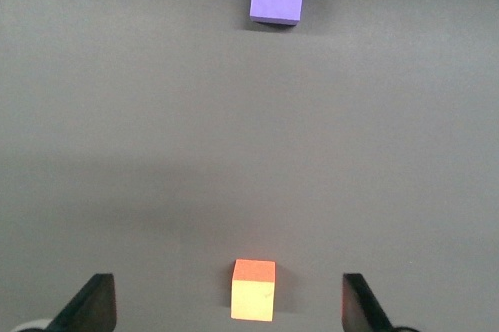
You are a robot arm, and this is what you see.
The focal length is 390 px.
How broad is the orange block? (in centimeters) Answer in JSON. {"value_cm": 6.1}
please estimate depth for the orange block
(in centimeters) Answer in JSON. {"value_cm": 54.7}
